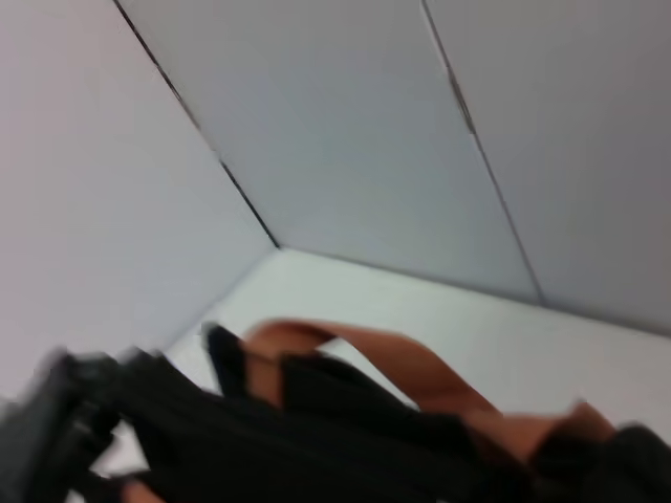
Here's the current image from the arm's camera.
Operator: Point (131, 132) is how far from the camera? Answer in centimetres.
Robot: I'd say 72.2 cm.
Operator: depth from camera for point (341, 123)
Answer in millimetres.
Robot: It's roughly 533 mm from the lens.
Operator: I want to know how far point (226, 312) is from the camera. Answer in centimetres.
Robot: Roughly 73.9 cm.
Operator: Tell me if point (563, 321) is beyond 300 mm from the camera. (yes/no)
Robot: yes
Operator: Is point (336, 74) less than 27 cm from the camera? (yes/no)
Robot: no
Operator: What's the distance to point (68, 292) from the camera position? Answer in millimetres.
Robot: 702 mm or so.
